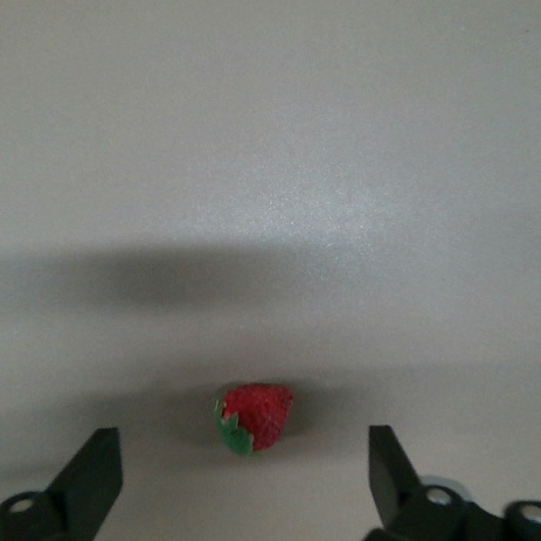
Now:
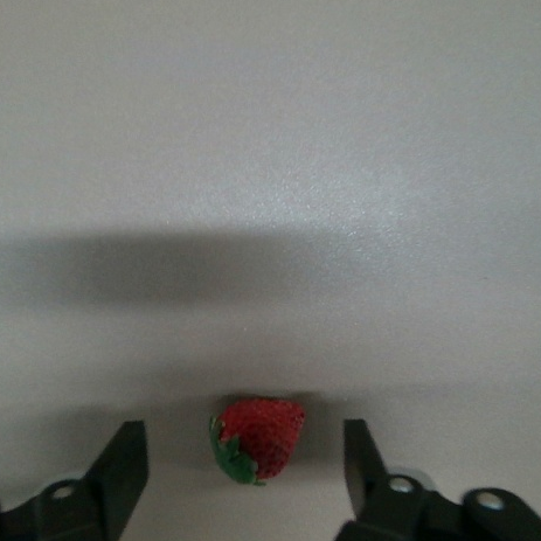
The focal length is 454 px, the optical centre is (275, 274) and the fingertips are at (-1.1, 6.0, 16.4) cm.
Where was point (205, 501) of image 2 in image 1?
[208, 469]
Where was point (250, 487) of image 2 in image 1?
[247, 457]
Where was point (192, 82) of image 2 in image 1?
[193, 122]
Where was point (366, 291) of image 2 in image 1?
[344, 292]
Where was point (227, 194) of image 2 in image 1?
[224, 214]
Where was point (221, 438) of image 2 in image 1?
[223, 416]
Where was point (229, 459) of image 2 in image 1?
[230, 433]
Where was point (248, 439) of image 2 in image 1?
[246, 416]
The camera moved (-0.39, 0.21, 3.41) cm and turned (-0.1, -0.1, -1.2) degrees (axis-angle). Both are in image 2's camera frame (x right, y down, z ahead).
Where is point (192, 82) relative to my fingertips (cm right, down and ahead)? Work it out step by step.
Same point in image 1: (193, 122)
Lens distortion: small
Corrected for the turn = (193, 122) rotated by (0.1, 0.1, 1.2) degrees = (197, 119)
Disparity in y = 119 - 82 = 37 px
Pixels from centre = 119 - 274 = -155 px
Depth = (focal length × move down - pixels from centre × move ahead) / disparity = (454 × 0.21 - (-155) × 3.41) / 37 = (95.34 - (-528.55)) / 37 = 623.89 / 37 = 16.9 cm
Right of the camera = (x - centre x) × depth / focal length = (192 - 275) × 16.9 / 454 = -3.1 cm
Down from the camera = (y - centre y) × depth / focal length = (82 - 274) × 16.9 / 454 = -7.1 cm
From the fingertips = (right, down, depth) - fingertips = (-3.1, -7.1, 16.9) - (-1.1, 6.0, 16.4) = (-2.0, -13.1, 0.5) cm
Between the fingers? no
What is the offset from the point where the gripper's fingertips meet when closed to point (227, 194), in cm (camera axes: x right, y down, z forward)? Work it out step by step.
Same point in image 1: (224, 214)
Lens distortion: small
Corrected for the turn = (224, 214) rotated by (0.1, 0.1, 1.2) degrees = (226, 212)
Disparity in y = 212 - 194 = 18 px
Pixels from centre = 212 - 274 = -62 px
Depth = (focal length × move down - pixels from centre × move ahead) / disparity = (454 × 0.21 - (-62) × 3.41) / 18 = (95.34 - (-211.42)) / 18 = 306.76 / 18 = 17.0 cm
Right of the camera = (x - centre x) × depth / focal length = (227 - 275) × 17.0 / 454 = -1.8 cm
Down from the camera = (y - centre y) × depth / focal length = (194 - 274) × 17.0 / 454 = -3.0 cm
From the fingertips = (right, down, depth) - fingertips = (-1.8, -3.0, 17.0) - (-1.1, 6.0, 16.4) = (-0.7, -9.0, 0.6) cm
Between the fingers? no
